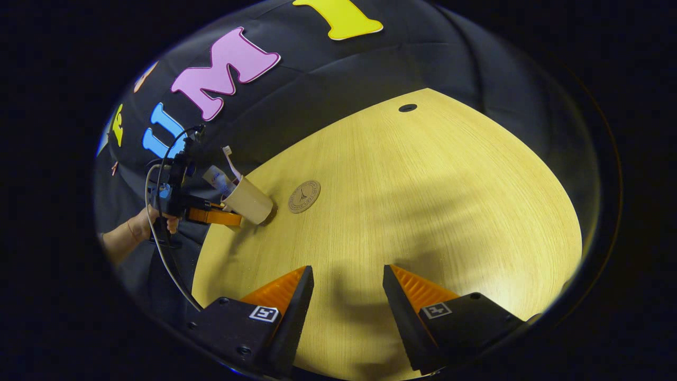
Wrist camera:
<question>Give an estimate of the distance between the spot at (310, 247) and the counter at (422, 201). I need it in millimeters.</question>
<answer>about 188 millimetres</answer>
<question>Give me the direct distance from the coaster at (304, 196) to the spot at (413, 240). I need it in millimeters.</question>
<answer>about 251 millimetres</answer>
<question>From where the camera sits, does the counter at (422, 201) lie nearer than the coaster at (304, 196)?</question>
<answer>yes</answer>
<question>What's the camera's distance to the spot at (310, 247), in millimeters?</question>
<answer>about 263 millimetres</answer>
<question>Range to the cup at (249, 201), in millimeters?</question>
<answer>about 321 millimetres</answer>
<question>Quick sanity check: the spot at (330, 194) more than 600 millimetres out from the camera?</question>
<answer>no</answer>
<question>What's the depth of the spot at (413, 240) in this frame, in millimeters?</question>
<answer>about 182 millimetres</answer>
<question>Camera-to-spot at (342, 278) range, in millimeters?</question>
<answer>about 199 millimetres</answer>
